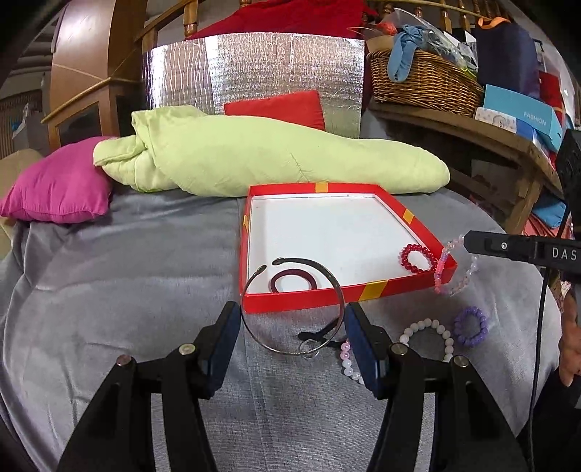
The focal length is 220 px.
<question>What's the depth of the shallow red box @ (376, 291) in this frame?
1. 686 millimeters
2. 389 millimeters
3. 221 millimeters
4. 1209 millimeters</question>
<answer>3. 221 millimeters</answer>
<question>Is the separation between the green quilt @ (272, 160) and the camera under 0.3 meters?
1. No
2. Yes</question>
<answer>1. No</answer>
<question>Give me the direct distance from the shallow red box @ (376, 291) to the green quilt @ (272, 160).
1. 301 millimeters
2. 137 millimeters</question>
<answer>1. 301 millimeters</answer>
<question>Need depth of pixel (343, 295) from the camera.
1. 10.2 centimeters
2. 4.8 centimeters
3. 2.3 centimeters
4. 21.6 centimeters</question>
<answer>4. 21.6 centimeters</answer>
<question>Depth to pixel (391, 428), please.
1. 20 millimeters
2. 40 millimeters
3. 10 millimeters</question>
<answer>2. 40 millimeters</answer>
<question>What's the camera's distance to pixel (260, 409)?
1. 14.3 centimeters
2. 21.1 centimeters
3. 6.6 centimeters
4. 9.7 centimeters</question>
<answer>1. 14.3 centimeters</answer>
